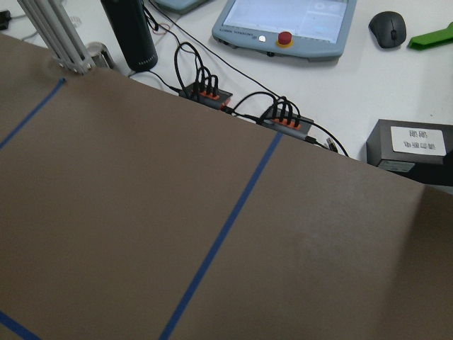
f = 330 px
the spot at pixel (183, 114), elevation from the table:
0.0 in
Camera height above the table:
16.5 in
